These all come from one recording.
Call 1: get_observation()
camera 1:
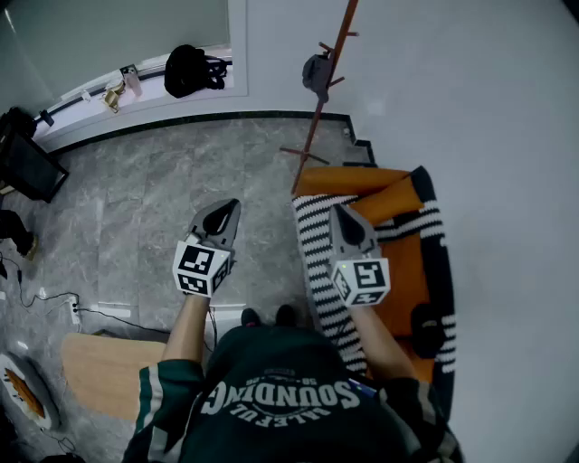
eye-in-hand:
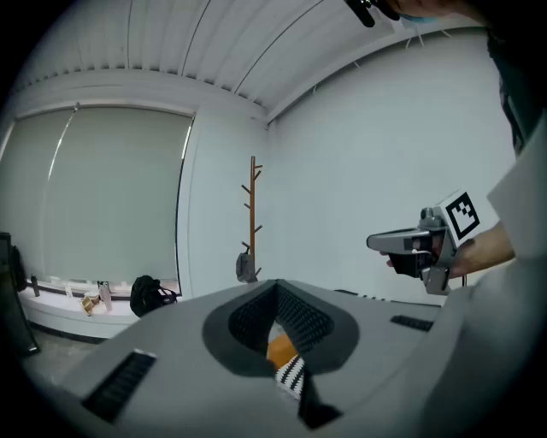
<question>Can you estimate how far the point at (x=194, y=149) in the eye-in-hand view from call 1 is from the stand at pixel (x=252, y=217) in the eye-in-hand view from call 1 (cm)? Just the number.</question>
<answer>80.8</answer>
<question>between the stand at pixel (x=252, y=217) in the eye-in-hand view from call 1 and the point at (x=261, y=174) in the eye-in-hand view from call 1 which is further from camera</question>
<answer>point at (x=261, y=174) in the eye-in-hand view from call 1</answer>
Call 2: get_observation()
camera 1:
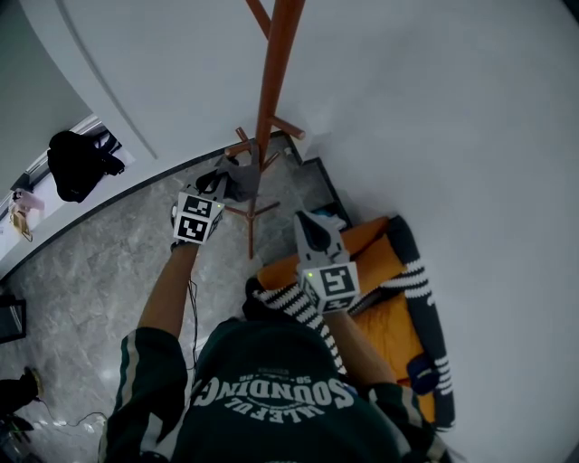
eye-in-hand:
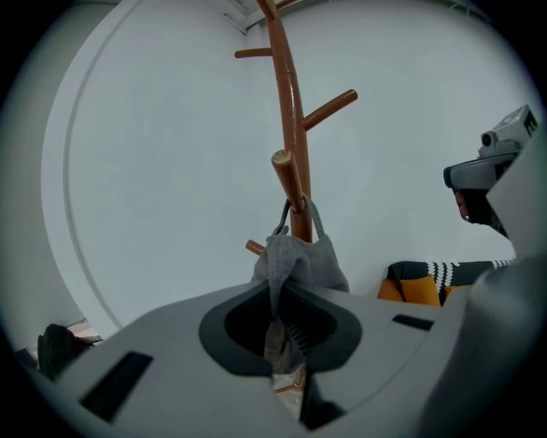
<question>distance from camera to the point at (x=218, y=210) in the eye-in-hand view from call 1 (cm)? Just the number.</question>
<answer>106.2</answer>
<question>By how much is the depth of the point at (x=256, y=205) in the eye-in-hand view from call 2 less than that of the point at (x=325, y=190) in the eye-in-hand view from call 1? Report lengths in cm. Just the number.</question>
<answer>33.5</answer>
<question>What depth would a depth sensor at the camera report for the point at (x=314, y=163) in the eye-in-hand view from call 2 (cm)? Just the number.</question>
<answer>57.6</answer>
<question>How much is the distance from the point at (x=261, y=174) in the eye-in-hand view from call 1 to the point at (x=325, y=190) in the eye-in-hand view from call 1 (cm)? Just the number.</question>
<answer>68.1</answer>
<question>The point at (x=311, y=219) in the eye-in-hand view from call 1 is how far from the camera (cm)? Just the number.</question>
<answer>104.6</answer>
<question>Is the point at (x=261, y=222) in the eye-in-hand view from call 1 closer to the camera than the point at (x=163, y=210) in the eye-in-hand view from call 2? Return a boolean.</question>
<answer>False</answer>
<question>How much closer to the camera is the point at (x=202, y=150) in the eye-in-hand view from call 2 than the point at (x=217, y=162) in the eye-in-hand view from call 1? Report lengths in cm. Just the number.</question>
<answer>62.1</answer>
